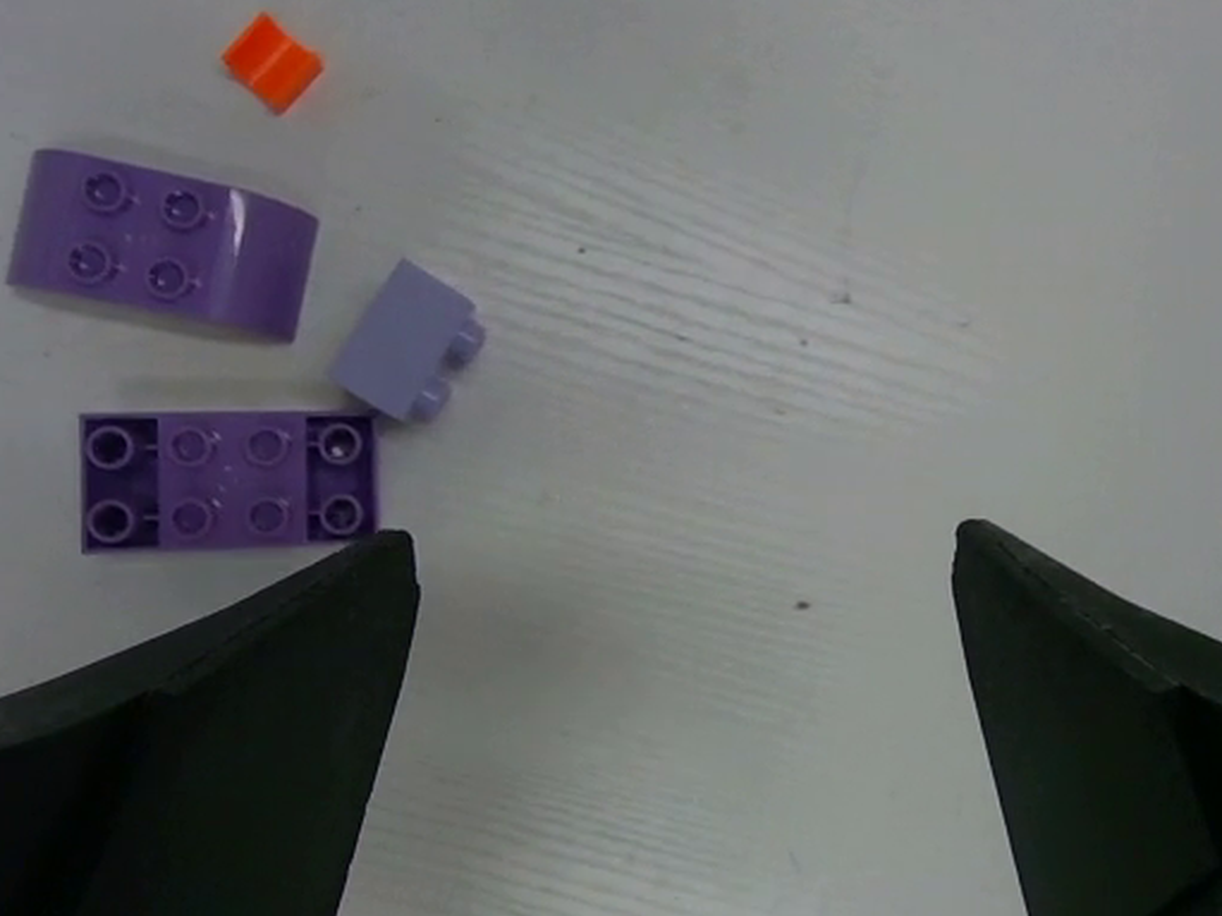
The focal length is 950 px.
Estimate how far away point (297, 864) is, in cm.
10.6
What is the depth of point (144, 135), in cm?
22.6
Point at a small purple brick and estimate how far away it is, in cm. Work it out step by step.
Pixel: (417, 328)
Endpoints: (373, 405), (450, 287)
Span in the image = sqrt((450 - 373)^2 + (405 - 287)^2) = 141 px
True span ≈ 3.1 cm
Distance from the camera = focal length * true span / span in the image = 950 * 3.1 / 141 = 20.9 cm
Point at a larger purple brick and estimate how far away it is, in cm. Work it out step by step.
Pixel: (115, 233)
Endpoints: (150, 310), (178, 174)
Span in the image = sqrt((178 - 150)^2 + (310 - 174)^2) = 139 px
True span ≈ 3.1 cm
Distance from the camera = focal length * true span / span in the image = 950 * 3.1 / 139 = 21.2 cm
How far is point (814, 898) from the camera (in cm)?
26.4
